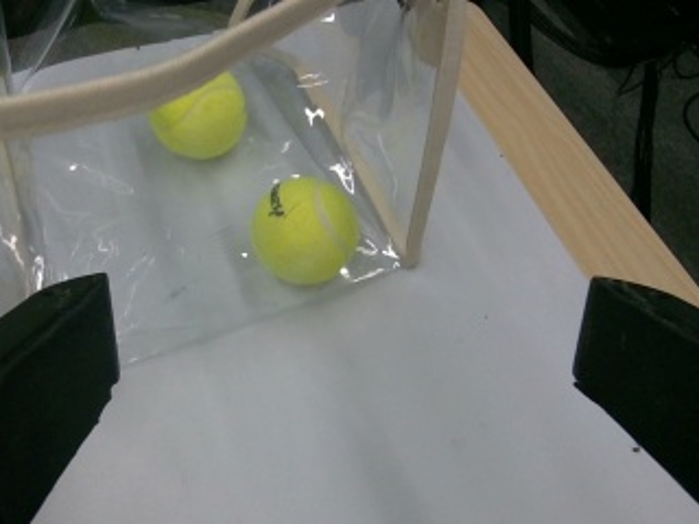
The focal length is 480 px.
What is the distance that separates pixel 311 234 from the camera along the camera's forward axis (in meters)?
0.27

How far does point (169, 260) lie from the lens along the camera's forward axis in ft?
1.02

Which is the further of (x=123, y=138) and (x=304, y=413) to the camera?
(x=123, y=138)

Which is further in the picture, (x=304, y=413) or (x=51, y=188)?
(x=51, y=188)

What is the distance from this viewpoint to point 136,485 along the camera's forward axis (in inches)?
9.90

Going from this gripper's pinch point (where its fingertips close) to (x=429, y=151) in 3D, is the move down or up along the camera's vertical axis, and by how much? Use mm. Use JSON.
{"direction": "up", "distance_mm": 64}

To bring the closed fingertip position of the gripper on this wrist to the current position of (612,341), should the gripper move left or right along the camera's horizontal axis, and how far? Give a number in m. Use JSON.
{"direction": "right", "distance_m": 0.047}

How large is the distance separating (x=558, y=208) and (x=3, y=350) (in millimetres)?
410

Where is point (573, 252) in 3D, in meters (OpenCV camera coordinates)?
(0.172, -0.008, 0.385)

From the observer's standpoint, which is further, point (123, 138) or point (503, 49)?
point (503, 49)

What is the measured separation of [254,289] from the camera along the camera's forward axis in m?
0.31

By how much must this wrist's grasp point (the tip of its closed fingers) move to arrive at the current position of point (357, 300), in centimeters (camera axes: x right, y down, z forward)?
(0.6, 1.9, 20.7)

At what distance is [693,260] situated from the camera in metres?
1.19

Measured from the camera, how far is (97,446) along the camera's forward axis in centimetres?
25.6

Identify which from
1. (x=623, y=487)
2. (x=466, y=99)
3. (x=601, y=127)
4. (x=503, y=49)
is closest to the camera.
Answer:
(x=623, y=487)

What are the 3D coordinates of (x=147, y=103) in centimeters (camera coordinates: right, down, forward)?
(-4.8, -3.8, 10.9)

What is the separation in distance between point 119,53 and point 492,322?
0.36 meters

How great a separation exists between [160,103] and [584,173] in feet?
1.31

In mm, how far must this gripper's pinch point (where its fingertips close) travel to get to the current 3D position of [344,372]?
196

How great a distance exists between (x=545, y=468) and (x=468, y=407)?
0.179 ft

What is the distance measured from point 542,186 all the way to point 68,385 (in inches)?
15.99

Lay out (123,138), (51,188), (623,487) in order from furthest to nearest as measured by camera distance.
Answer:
(123,138)
(51,188)
(623,487)

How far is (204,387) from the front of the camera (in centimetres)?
28.0

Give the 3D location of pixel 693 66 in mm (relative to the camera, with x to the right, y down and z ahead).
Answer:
(1007, -576, 1491)

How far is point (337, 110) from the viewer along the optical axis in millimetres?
387

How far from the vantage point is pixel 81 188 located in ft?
1.07

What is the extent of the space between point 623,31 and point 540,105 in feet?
3.93
